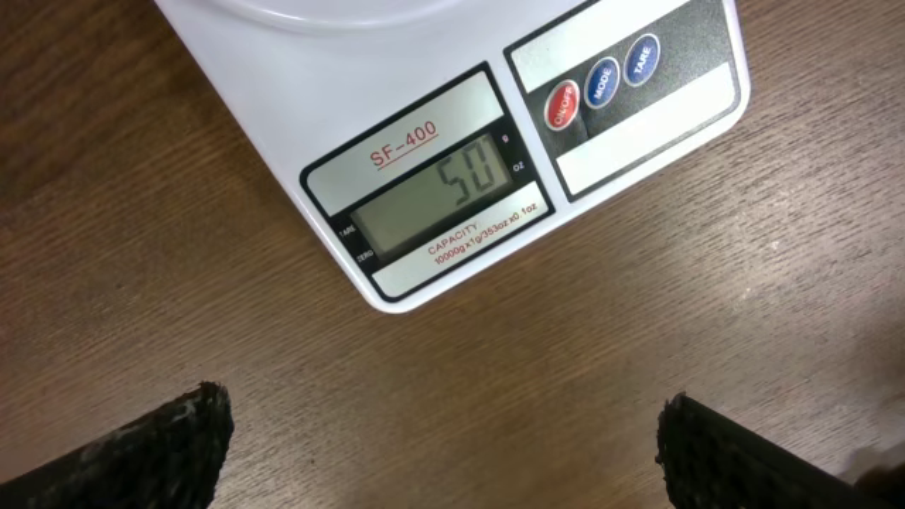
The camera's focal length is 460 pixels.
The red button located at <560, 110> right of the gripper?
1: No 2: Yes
2
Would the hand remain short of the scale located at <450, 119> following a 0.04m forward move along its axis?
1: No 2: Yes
2
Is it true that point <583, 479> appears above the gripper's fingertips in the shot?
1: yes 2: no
2
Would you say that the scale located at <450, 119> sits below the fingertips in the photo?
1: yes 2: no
2
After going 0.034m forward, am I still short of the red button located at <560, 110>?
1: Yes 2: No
1
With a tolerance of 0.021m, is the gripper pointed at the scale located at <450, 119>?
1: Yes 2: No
2
